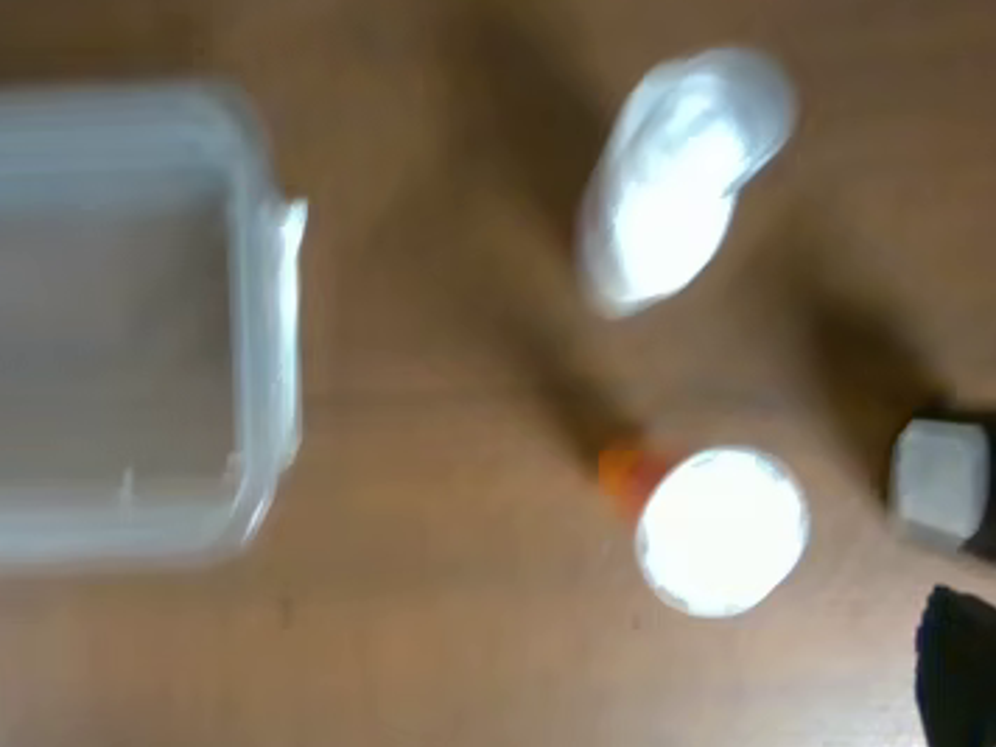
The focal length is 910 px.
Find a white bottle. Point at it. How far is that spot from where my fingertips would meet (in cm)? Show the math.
Where the fingertips would meet: at (409, 657), depth: about 9.5 cm
White bottle: at (703, 130), depth: about 21.4 cm
Ahead = object depth - fingertip depth = 21.4 - 9.5 = 11.9 cm
Right of the fingertips: about 6.9 cm
Down from the fingertips: about -8.1 cm
Straight-line distance = sqrt(ahead^2 + right^2 + down^2) = sqrt(11.9^2 + 6.9^2 + (-8.1)^2) = 16.0 cm
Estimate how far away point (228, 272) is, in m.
0.360
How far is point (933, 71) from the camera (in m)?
0.344
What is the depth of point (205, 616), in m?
0.353
